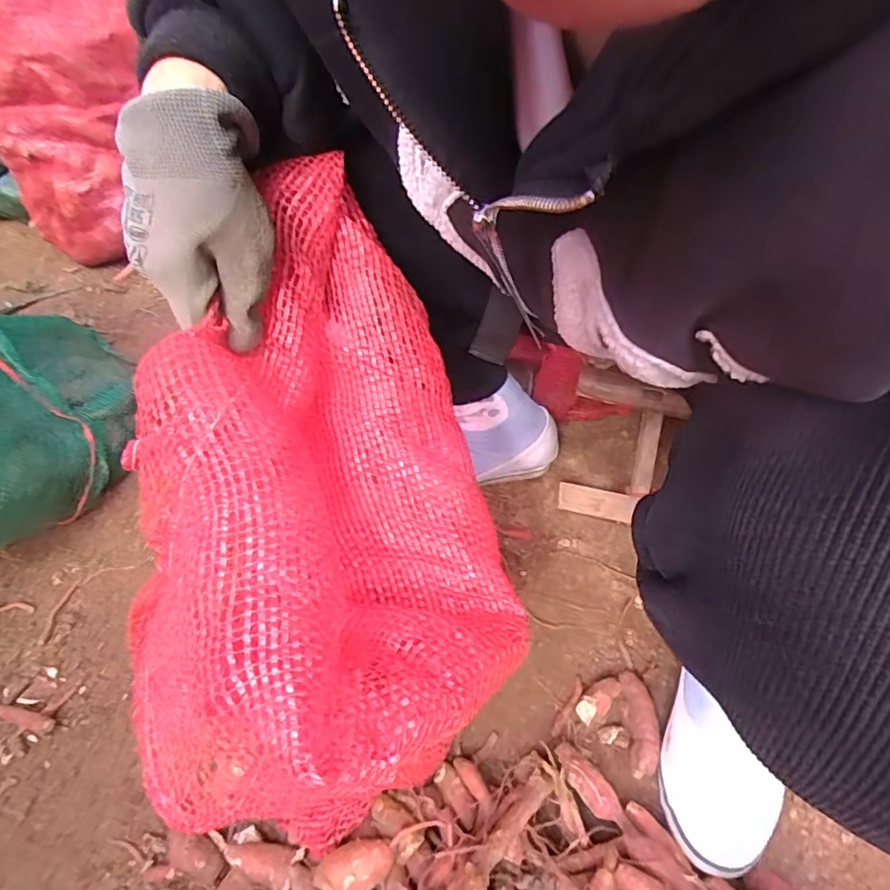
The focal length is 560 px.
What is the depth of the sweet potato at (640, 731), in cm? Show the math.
Edge pixels: (633, 672), (650, 778)
Physical size ≈ 9.1 cm
Size in pixels = sqrt((650 - 633)^2 + (778 - 672)^2) = 107 px
Depth = focal length * physical size / size in pixels = 560 * 9.1 / 107 = 47.6 cm
